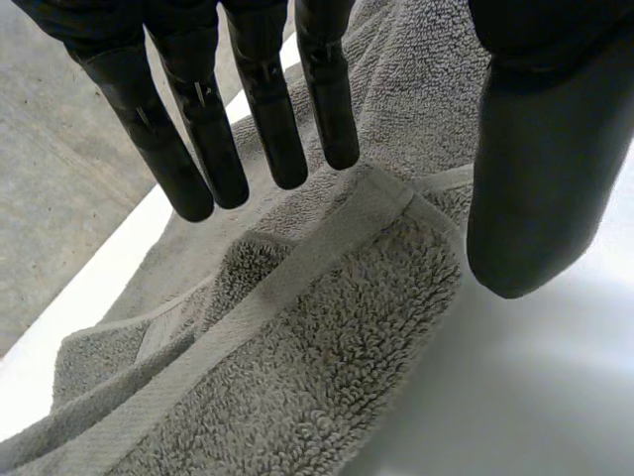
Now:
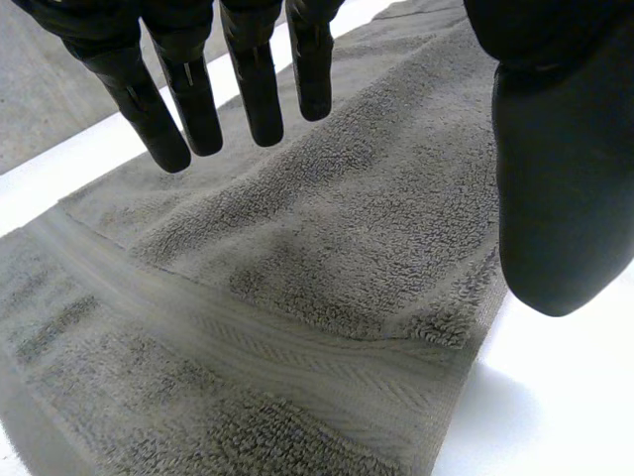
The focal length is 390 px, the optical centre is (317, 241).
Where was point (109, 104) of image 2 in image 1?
[149, 176]
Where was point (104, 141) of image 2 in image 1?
[152, 220]
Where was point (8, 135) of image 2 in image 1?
[64, 241]
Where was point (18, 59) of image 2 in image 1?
[52, 164]
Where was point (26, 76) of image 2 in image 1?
[64, 177]
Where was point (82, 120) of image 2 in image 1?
[128, 201]
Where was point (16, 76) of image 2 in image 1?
[55, 181]
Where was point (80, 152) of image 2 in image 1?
[132, 239]
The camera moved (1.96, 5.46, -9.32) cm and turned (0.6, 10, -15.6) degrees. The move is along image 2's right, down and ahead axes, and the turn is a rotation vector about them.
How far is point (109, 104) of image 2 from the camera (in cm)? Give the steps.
Same point in image 1: (149, 176)
Lens distortion: small
Corrected for the turn = (149, 176) rotated by (-0.6, -10, 15.6) degrees = (89, 118)
Parallax in x = 89 - 109 = -20 px
Pixels from centre = 89 - 317 = -228 px
Depth = (focal length · move right - pixels from centre · move ahead) / parallax = (390 · 1.96 - (-228) · (-9.32)) / (-20) = (764.4 - 2124.96) / (-20) = -1360.56 / (-20) = 68.0 cm
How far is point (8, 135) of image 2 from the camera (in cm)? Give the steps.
Same point in image 1: (64, 241)
Lens distortion: small
Corrected for the turn = (64, 241) rotated by (-0.6, -10, 15.6) degrees = (-34, 157)
Parallax in x = -34 - 8 = -42 px
Pixels from centre = -34 - 317 = -351 px
Depth = (focal length · move right - pixels from centre · move ahead) / parallax = (390 · 1.96 - (-351) · (-9.32)) / (-42) = (764.4 - 3271.32) / (-42) = -2506.92 / (-42) = 59.7 cm
